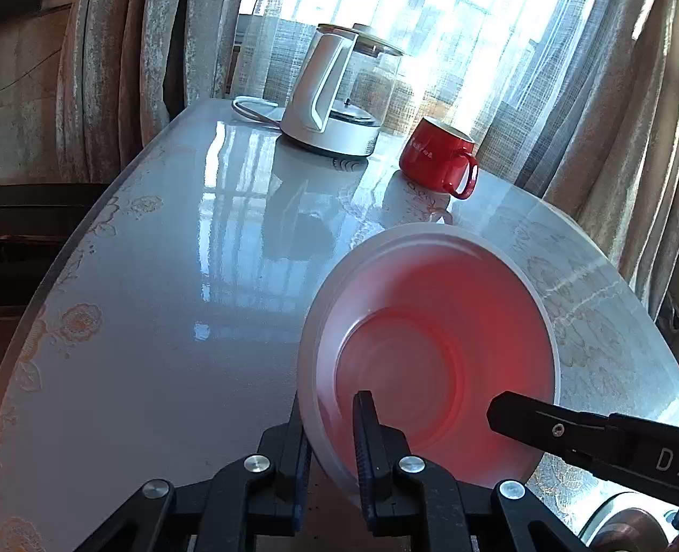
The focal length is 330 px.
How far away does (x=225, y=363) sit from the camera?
150 mm

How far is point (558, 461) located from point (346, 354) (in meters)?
0.170

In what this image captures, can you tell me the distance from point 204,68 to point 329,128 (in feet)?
1.610

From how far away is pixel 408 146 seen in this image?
0.418 meters

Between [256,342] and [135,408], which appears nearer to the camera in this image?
[135,408]

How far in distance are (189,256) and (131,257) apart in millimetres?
40

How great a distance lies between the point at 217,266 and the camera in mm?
199

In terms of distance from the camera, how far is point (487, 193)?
0.543 metres

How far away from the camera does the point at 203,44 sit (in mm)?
560

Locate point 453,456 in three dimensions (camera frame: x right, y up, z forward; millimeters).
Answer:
(53, -81, 127)

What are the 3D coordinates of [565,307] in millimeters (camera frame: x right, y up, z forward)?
(270, -30, 325)

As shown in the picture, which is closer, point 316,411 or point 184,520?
point 184,520

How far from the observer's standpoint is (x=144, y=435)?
0.110m

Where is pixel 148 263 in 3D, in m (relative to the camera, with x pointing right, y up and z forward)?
(-0.119, 0.010, 0.182)

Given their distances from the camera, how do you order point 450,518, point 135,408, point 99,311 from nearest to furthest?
point 450,518 → point 135,408 → point 99,311

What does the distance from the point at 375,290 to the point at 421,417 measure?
64 mm

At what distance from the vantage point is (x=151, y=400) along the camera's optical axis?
4.82 inches

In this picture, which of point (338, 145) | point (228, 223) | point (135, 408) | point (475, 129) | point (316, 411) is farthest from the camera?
point (475, 129)

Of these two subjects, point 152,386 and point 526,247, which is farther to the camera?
point 526,247

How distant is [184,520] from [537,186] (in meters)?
1.192

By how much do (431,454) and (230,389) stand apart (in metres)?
0.100

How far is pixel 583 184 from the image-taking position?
32.87 inches

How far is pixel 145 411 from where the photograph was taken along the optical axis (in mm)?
118
